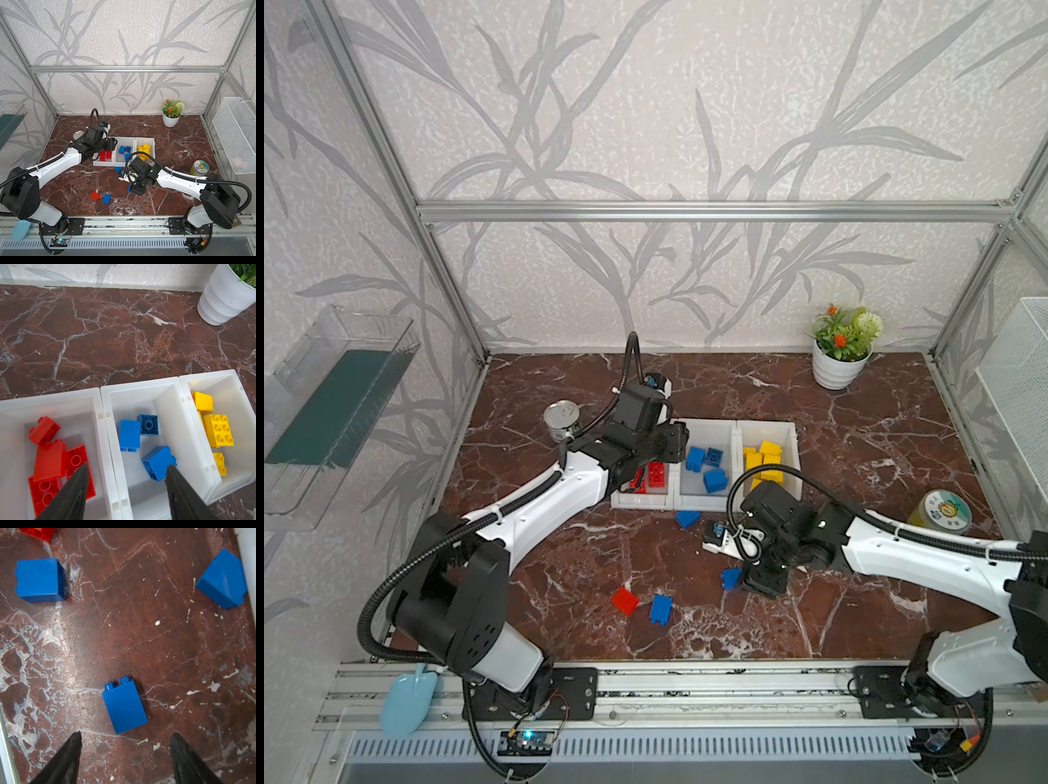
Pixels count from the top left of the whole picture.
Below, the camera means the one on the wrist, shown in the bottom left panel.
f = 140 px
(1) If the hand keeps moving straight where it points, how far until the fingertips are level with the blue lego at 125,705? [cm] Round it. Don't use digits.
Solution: four centimetres
